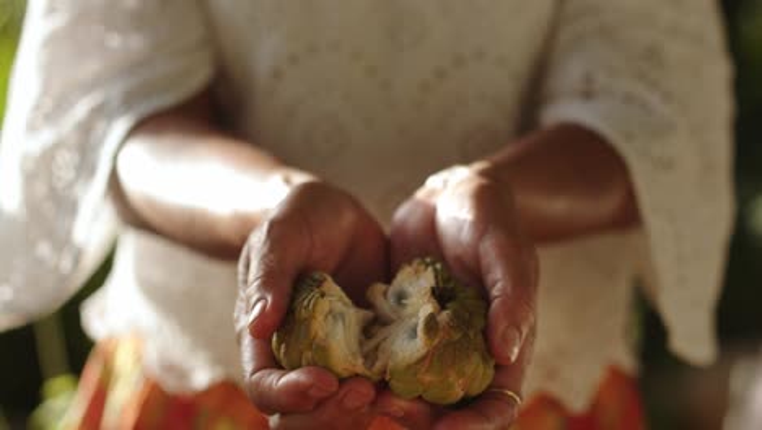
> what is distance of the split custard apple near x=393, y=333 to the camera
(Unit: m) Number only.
1.079
